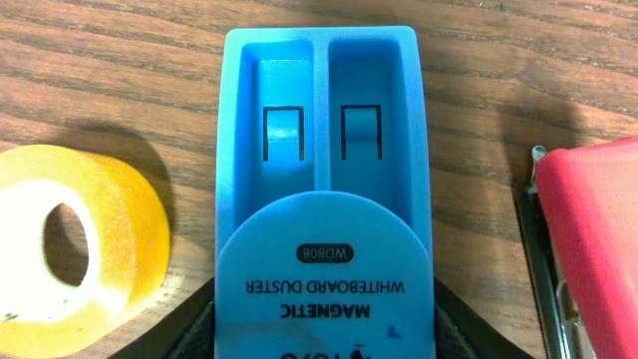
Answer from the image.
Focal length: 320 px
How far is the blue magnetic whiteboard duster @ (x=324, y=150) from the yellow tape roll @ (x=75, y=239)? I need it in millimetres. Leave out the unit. 87
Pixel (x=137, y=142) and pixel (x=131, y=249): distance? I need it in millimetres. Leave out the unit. 37
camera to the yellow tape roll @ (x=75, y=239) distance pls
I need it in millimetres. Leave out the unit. 104
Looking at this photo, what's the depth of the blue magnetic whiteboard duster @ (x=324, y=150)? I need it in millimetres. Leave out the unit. 84
